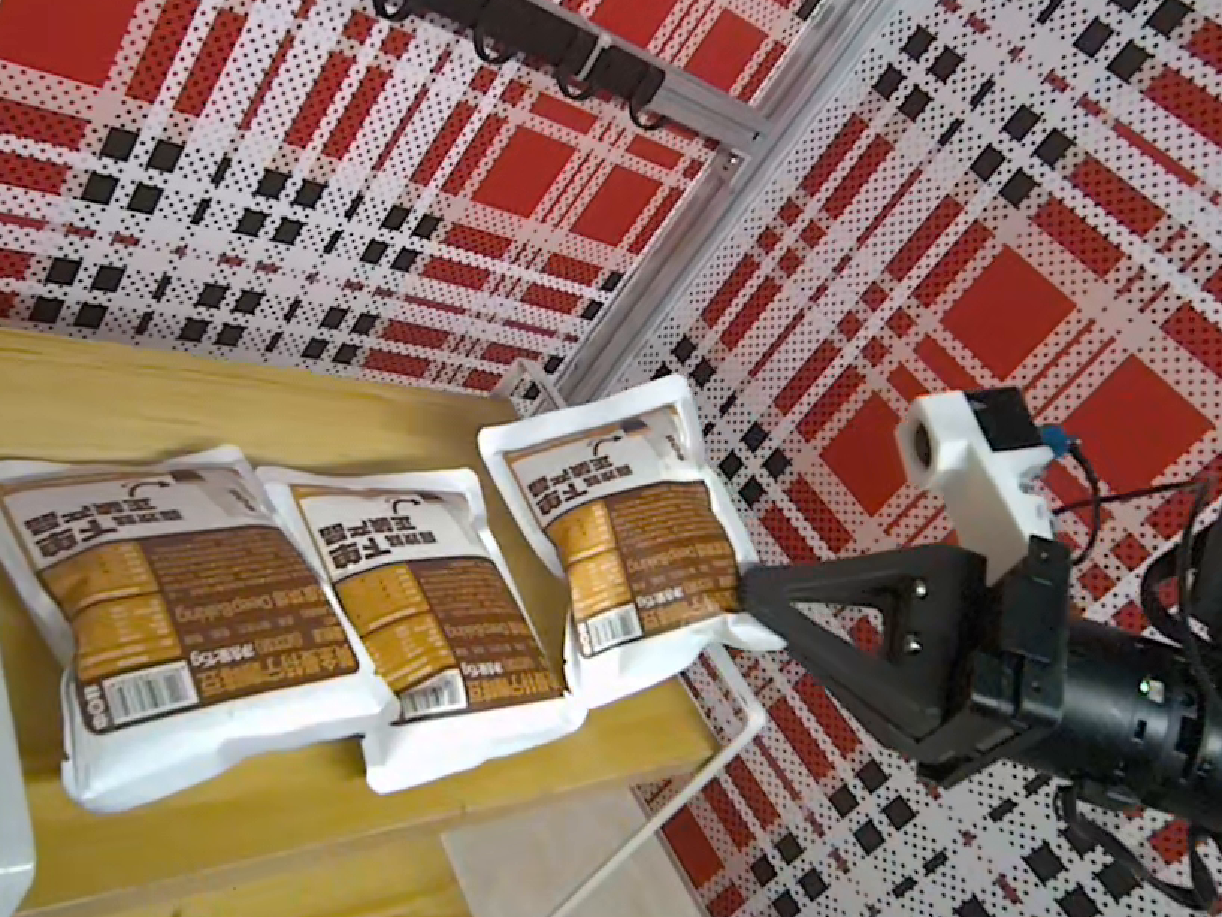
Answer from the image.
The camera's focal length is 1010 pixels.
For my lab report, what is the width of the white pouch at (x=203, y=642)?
approximately 7.4 centimetres
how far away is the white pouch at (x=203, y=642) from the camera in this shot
approximately 27.0 centimetres
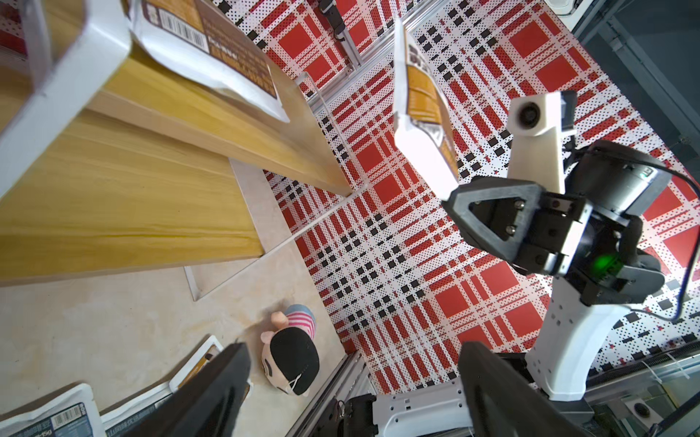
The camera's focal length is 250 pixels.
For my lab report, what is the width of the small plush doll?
approximately 9.8 centimetres
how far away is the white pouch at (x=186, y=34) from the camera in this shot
approximately 12.4 centimetres
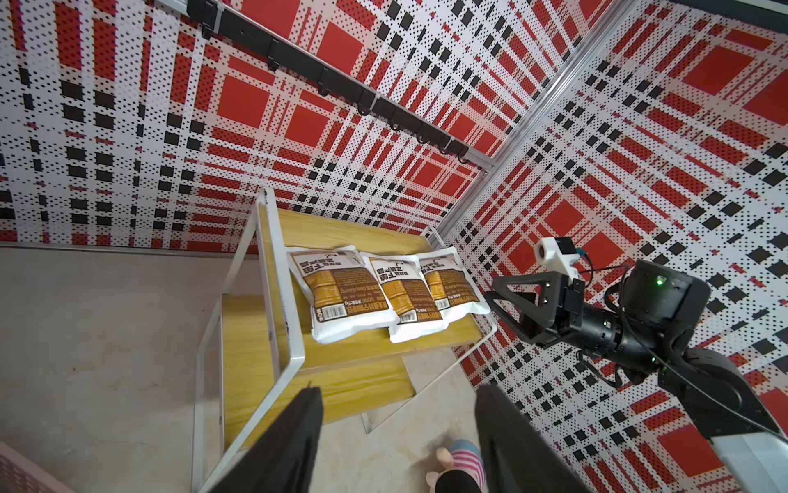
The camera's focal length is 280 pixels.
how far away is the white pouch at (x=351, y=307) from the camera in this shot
approximately 26.5 centimetres
